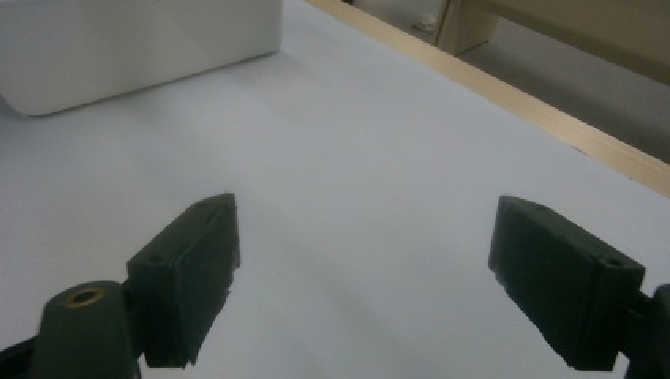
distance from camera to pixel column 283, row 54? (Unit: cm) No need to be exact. 41 centimetres.
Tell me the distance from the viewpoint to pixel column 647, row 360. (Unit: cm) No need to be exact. 6 centimetres.
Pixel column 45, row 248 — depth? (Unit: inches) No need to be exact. 9 inches.
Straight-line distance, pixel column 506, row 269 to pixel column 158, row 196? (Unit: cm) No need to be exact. 24 centimetres.
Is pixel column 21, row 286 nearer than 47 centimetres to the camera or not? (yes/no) Yes.
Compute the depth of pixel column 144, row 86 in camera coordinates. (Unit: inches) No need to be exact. 13 inches.
